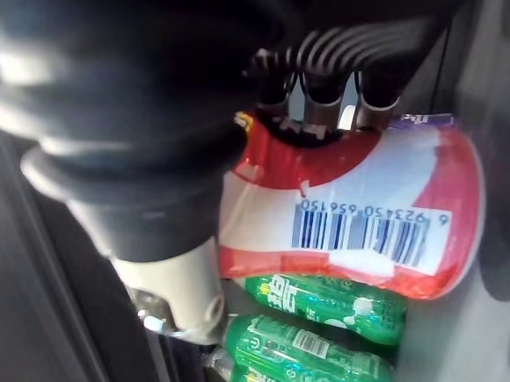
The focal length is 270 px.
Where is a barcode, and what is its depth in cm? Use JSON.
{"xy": [308, 342], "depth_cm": 26.0}
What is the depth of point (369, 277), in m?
0.092
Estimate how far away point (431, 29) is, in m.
0.066
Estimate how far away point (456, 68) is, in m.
0.218
